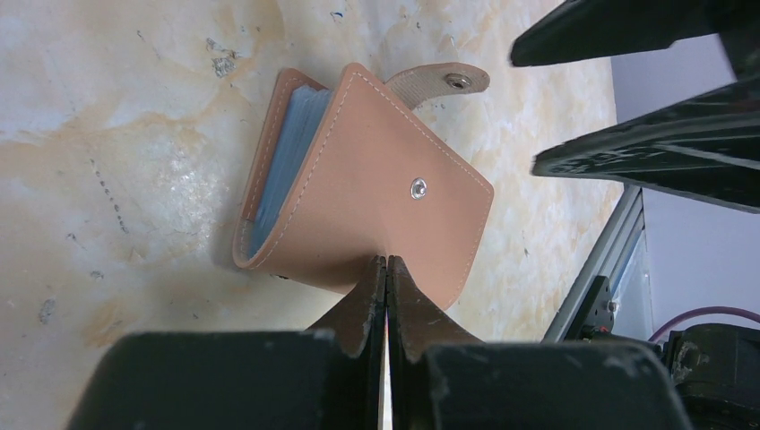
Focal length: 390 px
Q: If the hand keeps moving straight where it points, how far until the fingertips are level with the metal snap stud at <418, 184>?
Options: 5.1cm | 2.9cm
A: 2.9cm
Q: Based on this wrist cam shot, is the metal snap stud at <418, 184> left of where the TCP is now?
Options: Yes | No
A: No
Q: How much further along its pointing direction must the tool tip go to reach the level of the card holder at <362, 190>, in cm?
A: 1.4cm
